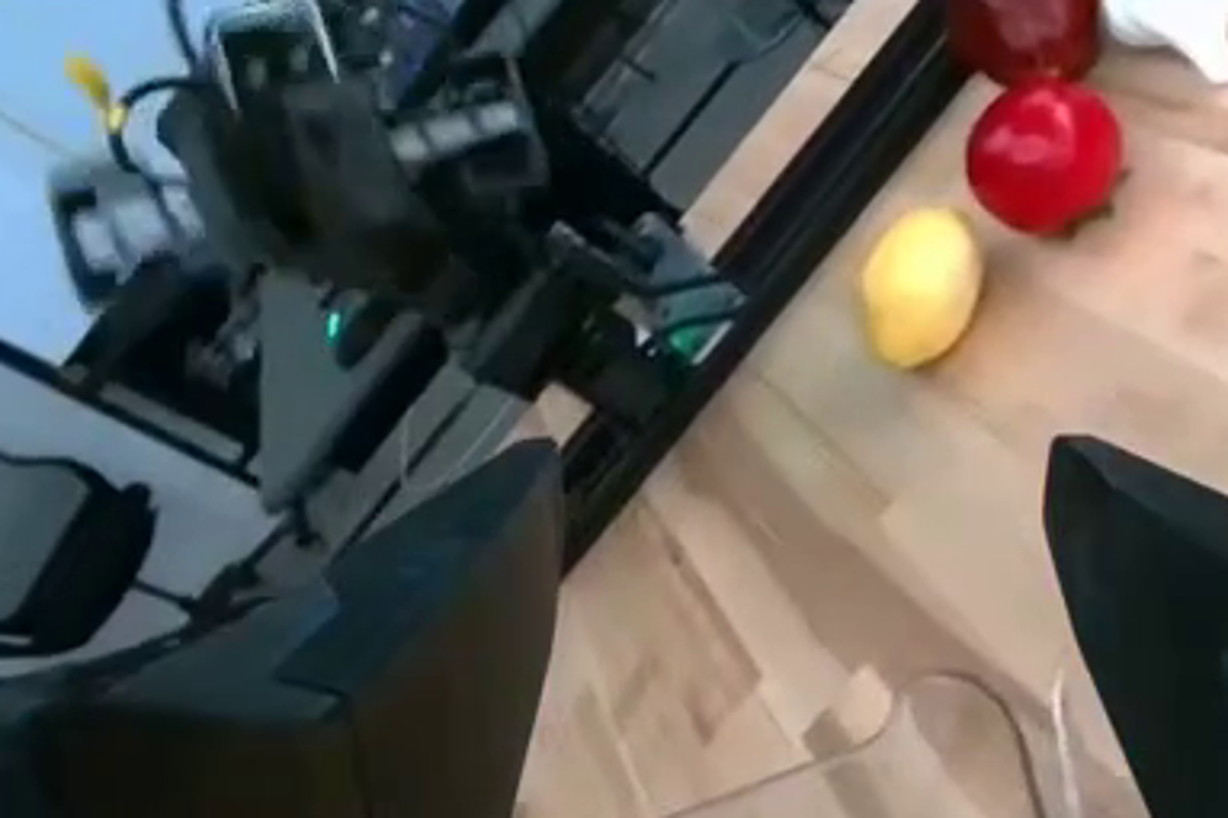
Question: Does the fruit at (921, 271) span more than 4 centimeters in width?
Answer: yep

Question: hey, quick one: which side does the fruit at (921, 271) need to scoot toward to be centred horizontally in the picture?
Answer: left

